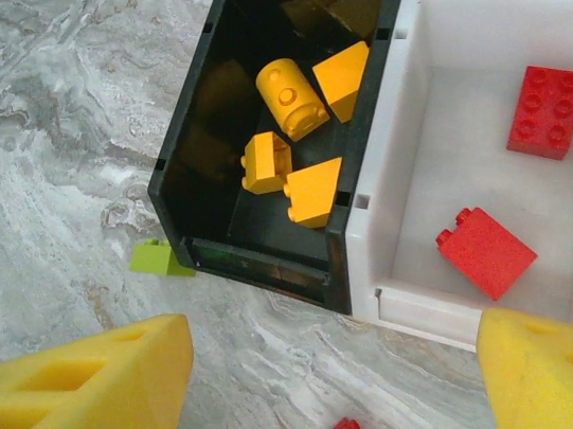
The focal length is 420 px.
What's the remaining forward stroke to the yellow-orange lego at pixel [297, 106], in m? 0.198 meters
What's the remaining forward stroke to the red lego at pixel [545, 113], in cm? 15.6 centimeters
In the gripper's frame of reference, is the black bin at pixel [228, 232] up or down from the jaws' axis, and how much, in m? down by 0.092 meters
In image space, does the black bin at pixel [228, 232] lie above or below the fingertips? above
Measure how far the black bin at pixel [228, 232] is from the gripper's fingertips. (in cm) 21.7 centimeters
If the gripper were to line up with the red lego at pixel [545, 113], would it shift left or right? right
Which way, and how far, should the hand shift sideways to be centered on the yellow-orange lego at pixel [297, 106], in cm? left by 2.2 centimeters
